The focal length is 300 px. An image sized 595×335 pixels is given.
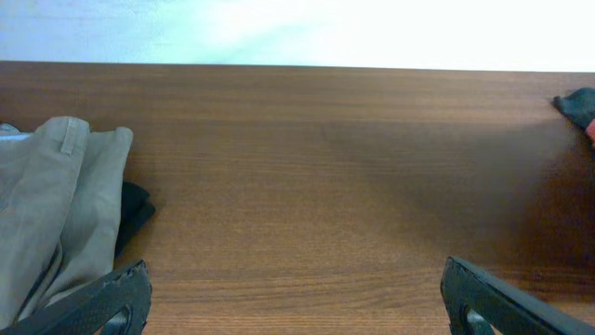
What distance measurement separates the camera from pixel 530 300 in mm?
67

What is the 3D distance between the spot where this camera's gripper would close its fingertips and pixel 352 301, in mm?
248

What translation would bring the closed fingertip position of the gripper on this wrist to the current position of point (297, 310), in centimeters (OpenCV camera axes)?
(-0.1, 11.0, 21.0)

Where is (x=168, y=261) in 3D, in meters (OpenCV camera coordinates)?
(-0.144, 0.102, 0.331)

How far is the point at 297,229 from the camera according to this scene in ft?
1.184

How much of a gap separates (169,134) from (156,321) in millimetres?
259

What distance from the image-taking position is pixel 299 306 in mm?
308

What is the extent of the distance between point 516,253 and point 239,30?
513mm

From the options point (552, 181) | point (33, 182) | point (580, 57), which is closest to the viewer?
point (33, 182)

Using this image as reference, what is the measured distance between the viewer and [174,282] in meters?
0.317

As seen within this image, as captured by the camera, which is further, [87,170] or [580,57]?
[580,57]

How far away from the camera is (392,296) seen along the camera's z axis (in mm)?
317

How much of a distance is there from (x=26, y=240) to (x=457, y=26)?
0.650 m

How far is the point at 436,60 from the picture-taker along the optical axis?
565 mm

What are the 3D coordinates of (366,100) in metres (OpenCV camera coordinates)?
(0.114, -0.113, 0.511)

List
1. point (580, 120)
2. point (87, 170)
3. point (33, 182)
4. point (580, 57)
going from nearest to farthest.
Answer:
point (33, 182)
point (87, 170)
point (580, 120)
point (580, 57)

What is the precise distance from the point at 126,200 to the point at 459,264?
36.6 cm

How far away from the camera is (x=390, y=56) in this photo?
0.555 metres

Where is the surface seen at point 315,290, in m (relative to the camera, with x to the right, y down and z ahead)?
(0.017, 0.129, 0.317)

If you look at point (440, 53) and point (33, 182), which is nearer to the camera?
point (33, 182)

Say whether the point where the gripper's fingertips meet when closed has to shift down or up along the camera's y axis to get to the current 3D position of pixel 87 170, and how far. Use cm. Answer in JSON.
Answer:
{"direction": "up", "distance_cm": 3.0}

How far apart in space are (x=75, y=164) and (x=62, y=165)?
1.3 cm

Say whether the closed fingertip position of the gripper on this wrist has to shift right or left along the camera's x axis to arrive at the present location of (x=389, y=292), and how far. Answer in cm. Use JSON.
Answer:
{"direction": "right", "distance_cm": 9.6}

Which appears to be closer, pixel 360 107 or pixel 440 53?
pixel 360 107

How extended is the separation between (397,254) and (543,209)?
216 millimetres

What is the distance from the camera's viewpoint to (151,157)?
16.53 inches

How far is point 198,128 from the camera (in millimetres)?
457
